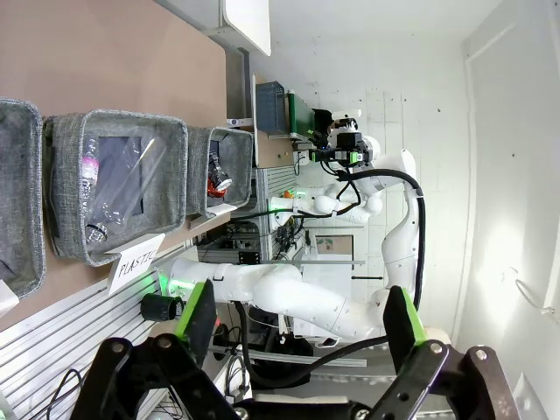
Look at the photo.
spatial distance the red can at pixel (215, 192) to the spot at pixel (139, 144) (cm) = 33.7
the red can at pixel (215, 192) distance from lens (cm) = 91.0
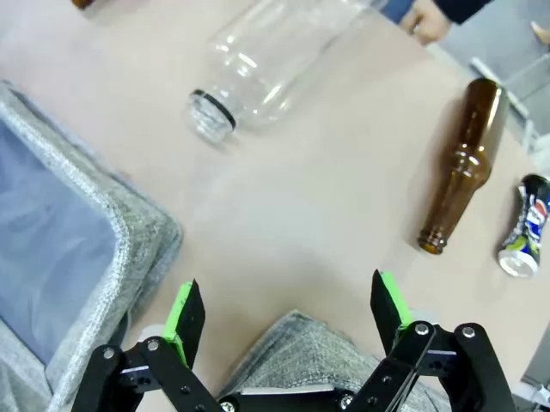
spatial distance the spot at pixel (150, 38) to the dark blue can at pixel (526, 227) (cm) = 42.2
the dark blue can at pixel (526, 227) distance from lens (cm) = 24.9
